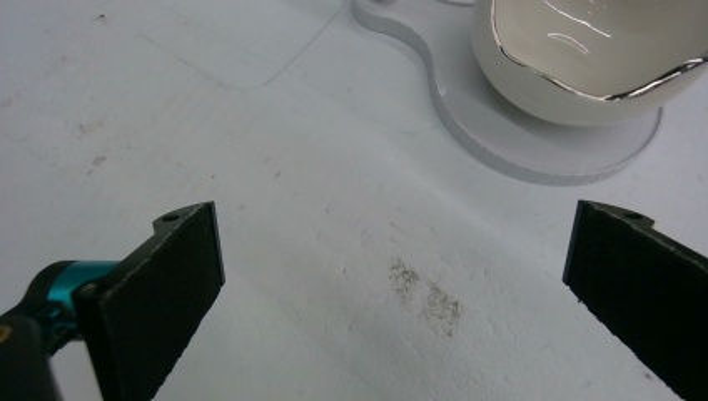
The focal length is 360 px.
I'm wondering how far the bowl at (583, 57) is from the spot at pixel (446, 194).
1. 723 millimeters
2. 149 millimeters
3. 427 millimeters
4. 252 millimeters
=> 2
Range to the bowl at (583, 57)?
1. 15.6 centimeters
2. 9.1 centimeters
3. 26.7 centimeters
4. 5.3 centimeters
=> 3
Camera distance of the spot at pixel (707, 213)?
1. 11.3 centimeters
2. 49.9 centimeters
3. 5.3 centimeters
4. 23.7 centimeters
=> 4
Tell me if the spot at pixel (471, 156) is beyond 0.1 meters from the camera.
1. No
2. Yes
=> 2
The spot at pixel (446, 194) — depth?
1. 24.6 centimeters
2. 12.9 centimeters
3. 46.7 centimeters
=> 1
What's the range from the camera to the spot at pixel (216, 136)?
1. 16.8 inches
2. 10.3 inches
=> 2
